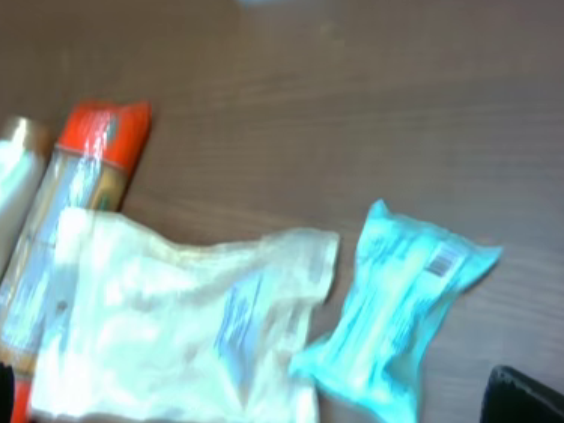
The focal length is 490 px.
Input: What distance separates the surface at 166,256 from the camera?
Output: 366 millimeters or so.
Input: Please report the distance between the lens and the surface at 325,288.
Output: Looks like 332 millimeters.
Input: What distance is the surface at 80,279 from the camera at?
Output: Roughly 377 millimeters.
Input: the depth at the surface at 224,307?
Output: I'd estimate 327 millimeters.
